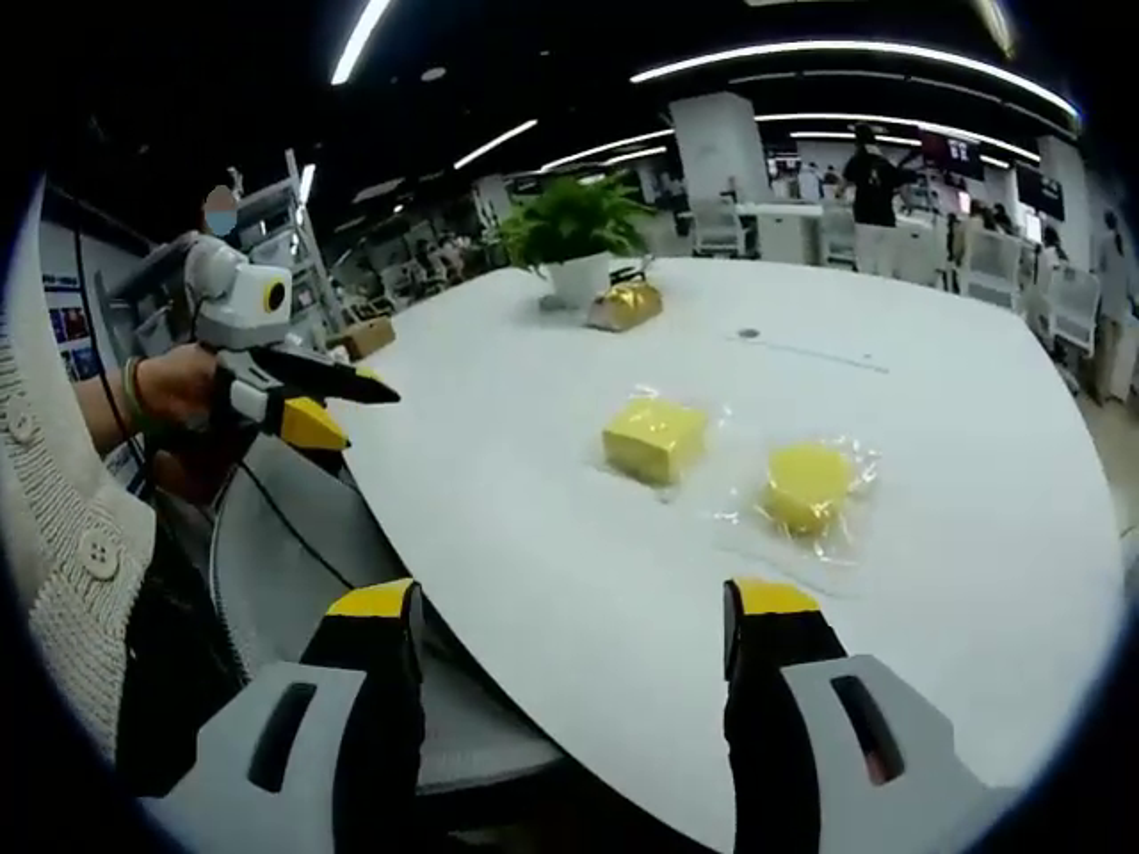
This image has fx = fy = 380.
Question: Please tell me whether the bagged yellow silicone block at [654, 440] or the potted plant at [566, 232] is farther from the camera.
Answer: the potted plant

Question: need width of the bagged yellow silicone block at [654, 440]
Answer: 10.0cm

